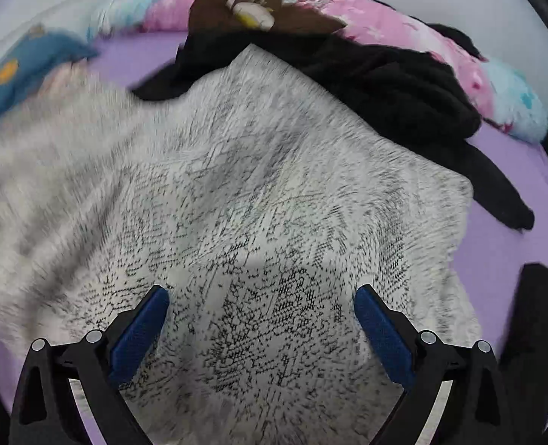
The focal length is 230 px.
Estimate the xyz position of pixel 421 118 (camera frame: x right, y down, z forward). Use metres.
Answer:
(0.204, -0.142, 0.253)

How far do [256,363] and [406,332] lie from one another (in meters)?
0.067

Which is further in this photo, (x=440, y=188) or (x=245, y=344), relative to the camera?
(x=440, y=188)

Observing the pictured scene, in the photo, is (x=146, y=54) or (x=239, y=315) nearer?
(x=239, y=315)

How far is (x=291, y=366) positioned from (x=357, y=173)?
0.134 metres

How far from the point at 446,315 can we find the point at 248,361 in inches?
5.07

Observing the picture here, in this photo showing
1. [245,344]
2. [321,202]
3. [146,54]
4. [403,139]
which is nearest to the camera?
[245,344]

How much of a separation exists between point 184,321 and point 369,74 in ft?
1.240

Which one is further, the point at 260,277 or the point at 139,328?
the point at 260,277

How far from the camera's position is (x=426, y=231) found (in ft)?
0.467

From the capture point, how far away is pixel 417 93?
0.809ft

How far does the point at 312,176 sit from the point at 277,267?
7.2cm

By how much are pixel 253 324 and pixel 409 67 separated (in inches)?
15.19

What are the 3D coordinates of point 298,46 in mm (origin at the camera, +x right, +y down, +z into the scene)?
(47, -318, 335)

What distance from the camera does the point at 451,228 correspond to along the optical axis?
0.147 metres

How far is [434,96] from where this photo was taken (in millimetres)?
235

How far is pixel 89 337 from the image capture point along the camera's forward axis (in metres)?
0.057

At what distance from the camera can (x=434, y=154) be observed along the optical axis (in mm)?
276

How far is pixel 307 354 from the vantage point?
9.6 cm

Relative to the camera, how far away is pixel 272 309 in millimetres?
109

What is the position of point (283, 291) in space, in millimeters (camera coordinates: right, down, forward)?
(5, 35, 114)

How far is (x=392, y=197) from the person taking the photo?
15.3cm

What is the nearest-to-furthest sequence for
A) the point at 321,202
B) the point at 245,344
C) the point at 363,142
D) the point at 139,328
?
the point at 139,328, the point at 245,344, the point at 321,202, the point at 363,142
